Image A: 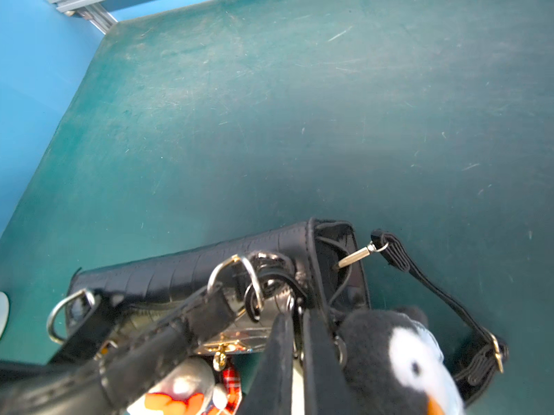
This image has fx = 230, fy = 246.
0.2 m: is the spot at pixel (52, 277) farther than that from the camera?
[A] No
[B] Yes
B

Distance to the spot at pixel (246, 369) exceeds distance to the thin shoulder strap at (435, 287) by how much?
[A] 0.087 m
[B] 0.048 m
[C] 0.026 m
B

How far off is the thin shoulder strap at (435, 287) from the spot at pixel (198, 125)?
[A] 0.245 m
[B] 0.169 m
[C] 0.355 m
C

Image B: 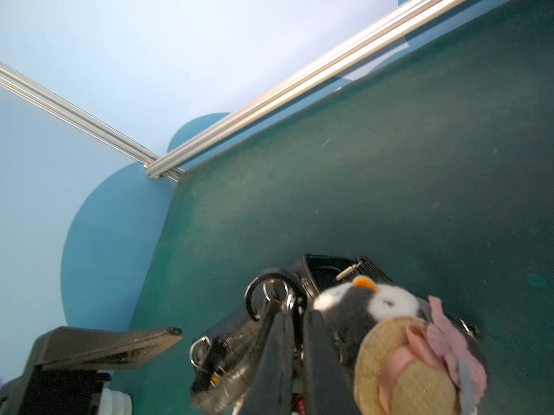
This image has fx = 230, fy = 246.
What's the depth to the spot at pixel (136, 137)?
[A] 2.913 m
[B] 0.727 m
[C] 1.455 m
B

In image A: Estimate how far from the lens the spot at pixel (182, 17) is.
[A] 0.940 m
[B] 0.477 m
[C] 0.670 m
B

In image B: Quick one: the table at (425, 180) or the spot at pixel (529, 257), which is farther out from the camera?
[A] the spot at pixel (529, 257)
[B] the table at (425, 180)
B

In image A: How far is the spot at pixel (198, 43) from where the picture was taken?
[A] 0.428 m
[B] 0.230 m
A

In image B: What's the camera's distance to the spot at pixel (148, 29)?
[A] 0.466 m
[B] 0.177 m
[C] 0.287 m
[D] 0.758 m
A

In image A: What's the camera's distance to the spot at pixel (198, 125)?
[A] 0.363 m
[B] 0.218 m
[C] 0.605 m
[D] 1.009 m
A

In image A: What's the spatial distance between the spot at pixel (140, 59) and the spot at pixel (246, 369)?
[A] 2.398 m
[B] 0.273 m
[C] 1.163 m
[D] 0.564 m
D

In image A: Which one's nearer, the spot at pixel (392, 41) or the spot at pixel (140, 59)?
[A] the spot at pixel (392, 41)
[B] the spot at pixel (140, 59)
A

